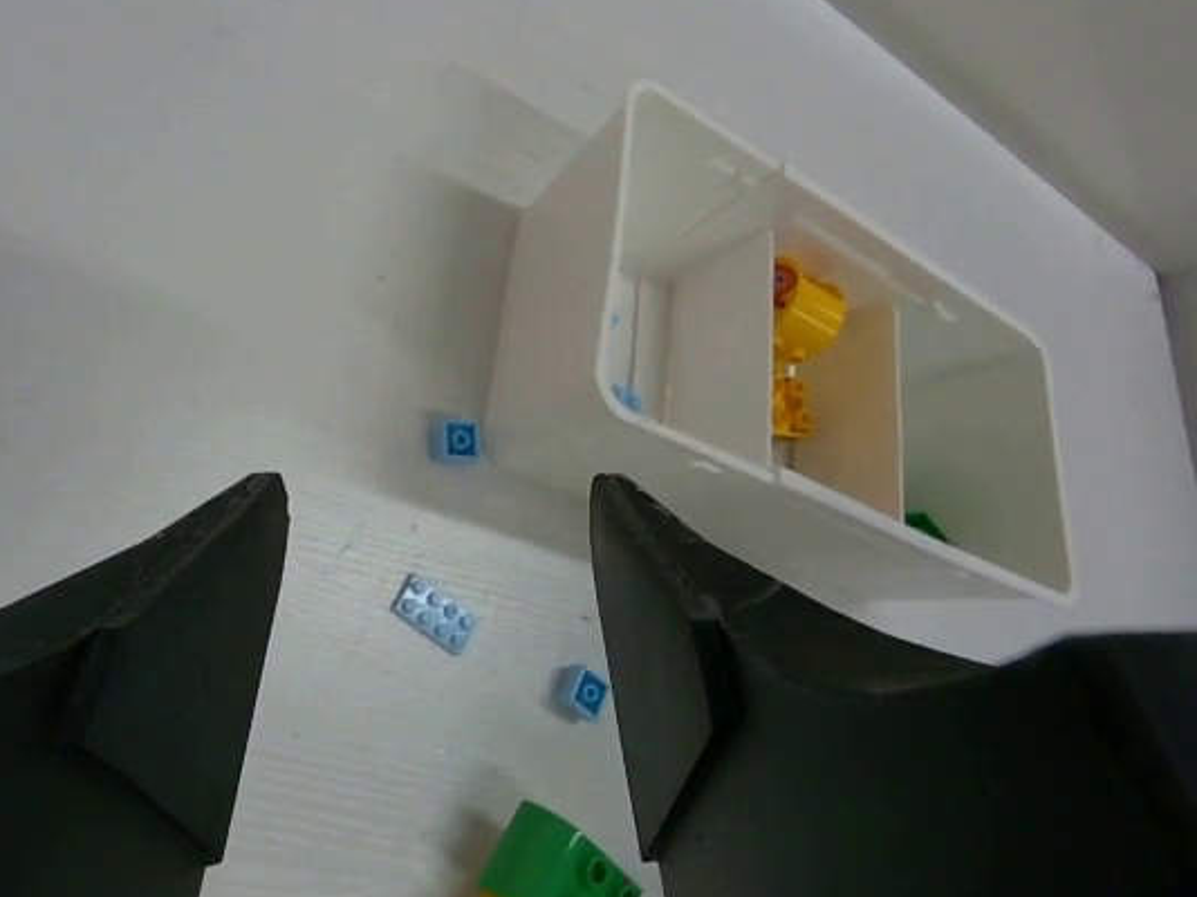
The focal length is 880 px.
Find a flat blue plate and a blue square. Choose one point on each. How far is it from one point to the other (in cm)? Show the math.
Flat blue plate: pixel (433, 617), depth ≈ 32.0 cm
Blue square: pixel (460, 440), depth ≈ 34.2 cm
Gap across the image ≈ 6.4 cm
Depth gap = 34.2 − 32.0 = 2.2 cm
Total distance = √(gap across the image² + depth gap²) = √(6.4² + 2.2²) = 6.8 cm
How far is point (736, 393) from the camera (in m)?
0.372
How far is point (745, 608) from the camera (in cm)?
8.6
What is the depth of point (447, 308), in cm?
36.5
